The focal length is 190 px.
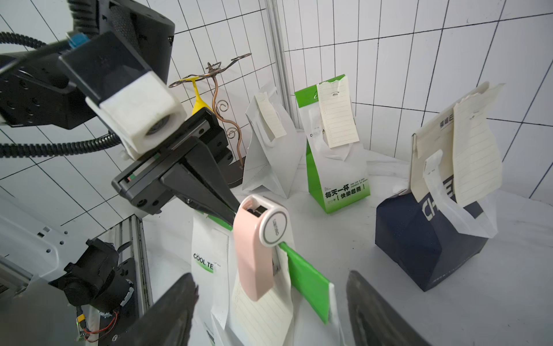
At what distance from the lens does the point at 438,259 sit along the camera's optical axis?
0.840 ft

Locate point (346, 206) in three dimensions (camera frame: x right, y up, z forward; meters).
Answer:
(0.188, -0.075, 0.468)

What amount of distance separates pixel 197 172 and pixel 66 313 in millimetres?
563

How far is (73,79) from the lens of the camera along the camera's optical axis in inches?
3.64

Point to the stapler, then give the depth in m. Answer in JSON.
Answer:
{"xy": [254, 254], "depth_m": 0.127}

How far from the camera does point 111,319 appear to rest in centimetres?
38.8

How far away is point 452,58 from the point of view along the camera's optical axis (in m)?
0.395

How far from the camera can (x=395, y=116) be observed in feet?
1.757

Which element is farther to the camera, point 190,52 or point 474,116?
point 190,52

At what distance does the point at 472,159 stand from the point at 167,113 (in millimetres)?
343

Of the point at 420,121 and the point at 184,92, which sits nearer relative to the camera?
the point at 420,121

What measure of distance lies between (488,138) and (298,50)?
2.056 feet

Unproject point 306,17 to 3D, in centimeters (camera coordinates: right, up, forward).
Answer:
(12.2, 47.0, 62.6)

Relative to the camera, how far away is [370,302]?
0.241 feet

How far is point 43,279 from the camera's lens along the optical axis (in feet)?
1.036

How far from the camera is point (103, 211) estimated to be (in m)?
0.612

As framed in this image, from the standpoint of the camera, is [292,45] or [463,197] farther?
[292,45]

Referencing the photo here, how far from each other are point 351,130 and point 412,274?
10.46 inches
